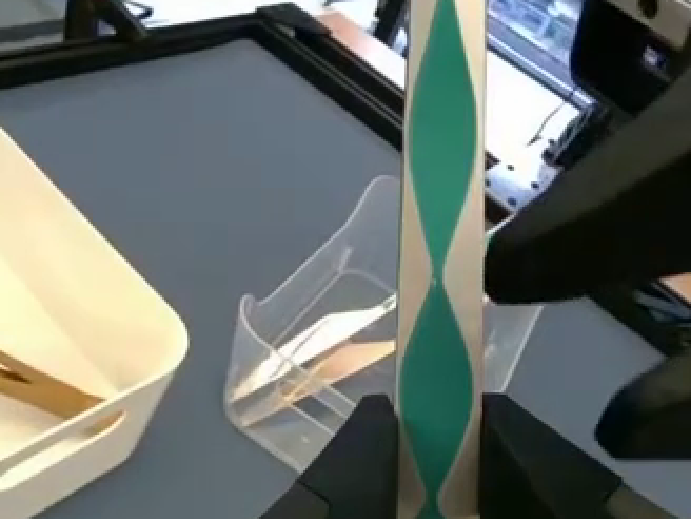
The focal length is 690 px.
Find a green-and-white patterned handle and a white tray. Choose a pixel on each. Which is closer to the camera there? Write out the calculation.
Green-and-white patterned handle: pixel (439, 378), depth ≈ 9.7 cm
White tray: pixel (89, 332), depth ≈ 35.7 cm
Compare the depths: 9.7 < 35.7
Answer: green-and-white patterned handle
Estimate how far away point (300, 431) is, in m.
0.353
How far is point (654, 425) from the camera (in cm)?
9.0
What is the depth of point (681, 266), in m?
0.125
